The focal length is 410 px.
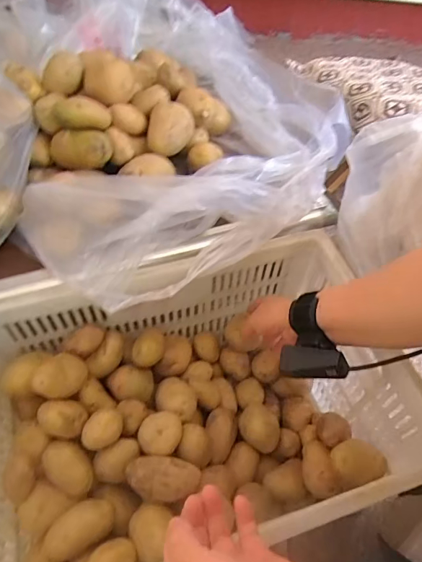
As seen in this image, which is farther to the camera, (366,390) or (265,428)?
(265,428)

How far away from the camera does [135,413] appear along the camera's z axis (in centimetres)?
51.2

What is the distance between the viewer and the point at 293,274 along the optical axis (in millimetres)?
623

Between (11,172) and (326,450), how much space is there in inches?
20.25

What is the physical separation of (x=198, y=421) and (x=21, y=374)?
9.73 inches

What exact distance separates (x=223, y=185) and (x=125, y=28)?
0.430m

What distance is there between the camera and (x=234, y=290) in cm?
60.4

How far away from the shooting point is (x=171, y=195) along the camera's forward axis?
46.5 cm

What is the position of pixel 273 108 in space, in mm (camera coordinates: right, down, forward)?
(101, -278, 650)

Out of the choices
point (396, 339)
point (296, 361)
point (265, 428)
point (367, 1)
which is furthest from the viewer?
point (367, 1)

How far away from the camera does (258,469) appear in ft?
1.818

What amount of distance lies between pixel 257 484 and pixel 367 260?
1.046 ft

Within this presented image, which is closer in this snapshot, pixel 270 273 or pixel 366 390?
pixel 366 390

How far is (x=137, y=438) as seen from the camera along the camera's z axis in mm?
493

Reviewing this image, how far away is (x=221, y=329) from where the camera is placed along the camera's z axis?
69.5cm

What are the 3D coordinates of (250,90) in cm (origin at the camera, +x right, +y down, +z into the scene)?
(6.9, -33.3, 70.3)

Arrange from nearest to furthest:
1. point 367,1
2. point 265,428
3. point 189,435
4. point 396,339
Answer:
point 396,339, point 189,435, point 265,428, point 367,1

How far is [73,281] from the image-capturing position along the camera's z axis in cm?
46.6

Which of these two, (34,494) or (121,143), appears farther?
(121,143)

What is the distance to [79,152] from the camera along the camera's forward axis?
0.532 m

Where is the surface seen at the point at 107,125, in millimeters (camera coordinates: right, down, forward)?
(-136, -204, 532)

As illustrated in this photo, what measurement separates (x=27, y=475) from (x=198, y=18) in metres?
0.759

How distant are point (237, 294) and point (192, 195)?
20.5cm
